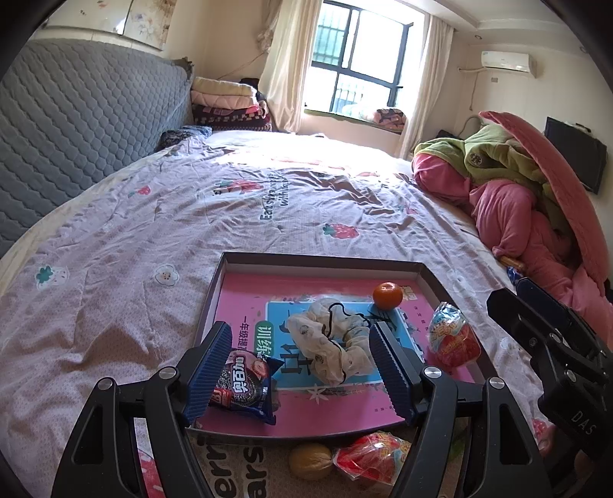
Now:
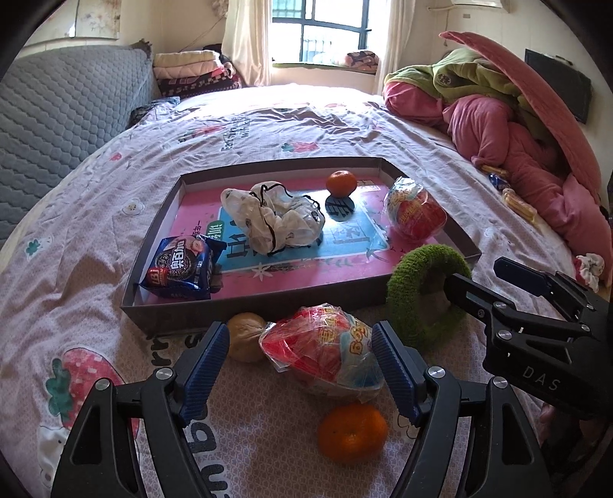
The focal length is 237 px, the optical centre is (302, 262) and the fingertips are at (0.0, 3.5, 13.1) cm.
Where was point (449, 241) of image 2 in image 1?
[479, 373]
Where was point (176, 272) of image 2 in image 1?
[241, 397]
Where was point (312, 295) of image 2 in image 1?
[371, 431]
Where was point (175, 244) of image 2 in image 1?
[233, 358]
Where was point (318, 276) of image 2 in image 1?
[368, 403]
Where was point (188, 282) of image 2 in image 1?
[253, 407]
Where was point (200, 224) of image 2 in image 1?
[247, 322]
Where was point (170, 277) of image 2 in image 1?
[234, 401]
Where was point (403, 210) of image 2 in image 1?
[446, 343]
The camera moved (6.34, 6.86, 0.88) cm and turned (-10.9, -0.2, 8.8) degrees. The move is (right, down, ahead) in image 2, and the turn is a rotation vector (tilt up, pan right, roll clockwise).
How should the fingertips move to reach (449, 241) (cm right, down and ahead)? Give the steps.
Match in image 1: (479, 373)
Lens distortion: too large to triangulate
Depth by eye ≈ 21.4 cm
Right of the camera ≈ 15.4 cm
Down from the camera ≈ -2.3 cm
From the fingertips = (right, down, depth) - fingertips = (15.4, -2.3, 21.4) - (0.0, 3.5, 13.1) = (15.4, -5.8, 8.3) cm
Between the fingers? no
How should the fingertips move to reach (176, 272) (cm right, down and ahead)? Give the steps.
Match in image 1: (241, 397)
Lens distortion: too large to triangulate
Depth by eye ≈ 16.0 cm
Right of the camera ≈ -9.5 cm
Down from the camera ≈ 0.8 cm
From the fingertips = (right, down, depth) - fingertips = (-9.5, 0.8, 16.0) - (0.0, 3.5, 13.1) = (-9.5, -2.7, 2.9) cm
Between the fingers? no
